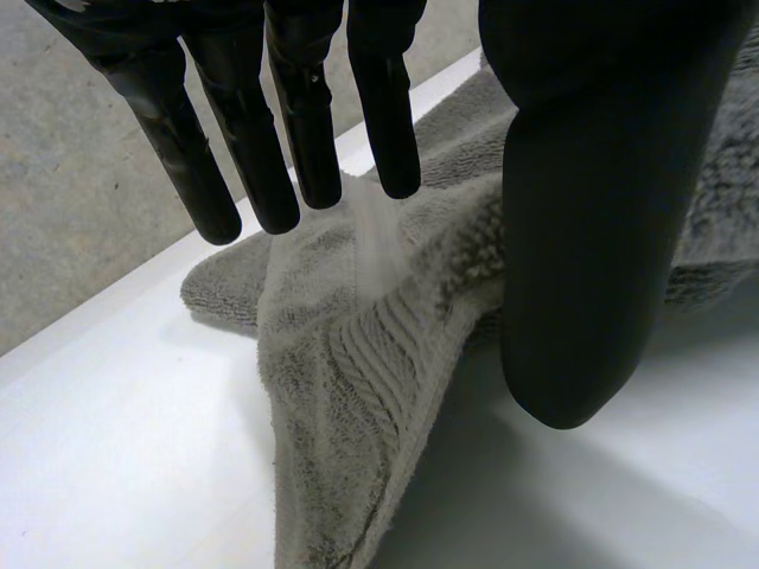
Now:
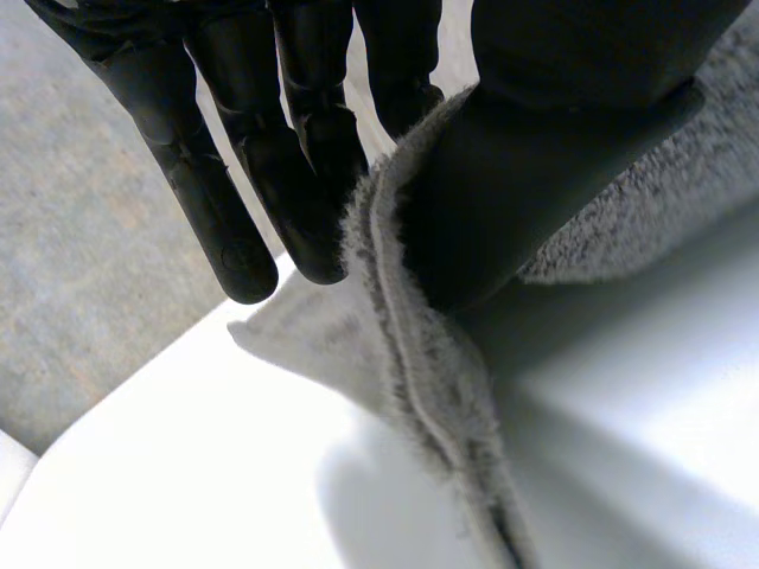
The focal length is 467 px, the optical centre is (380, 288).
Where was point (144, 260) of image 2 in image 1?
[26, 242]
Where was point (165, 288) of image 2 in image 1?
[48, 270]
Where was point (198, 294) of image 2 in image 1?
[83, 278]
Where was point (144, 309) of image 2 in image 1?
[24, 289]
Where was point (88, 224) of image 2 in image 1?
out of view
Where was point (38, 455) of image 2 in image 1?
out of view
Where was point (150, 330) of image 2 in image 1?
[30, 309]
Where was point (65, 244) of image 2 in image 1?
out of view
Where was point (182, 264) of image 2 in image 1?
[67, 249]
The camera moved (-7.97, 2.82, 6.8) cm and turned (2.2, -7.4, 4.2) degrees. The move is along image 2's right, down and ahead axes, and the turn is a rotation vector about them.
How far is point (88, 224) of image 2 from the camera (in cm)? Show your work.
Same point in image 1: out of view, so can't triangulate
Depth ~ 51.8 cm
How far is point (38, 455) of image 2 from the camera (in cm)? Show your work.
Same point in image 1: out of view, so can't triangulate
Depth ~ 52.7 cm
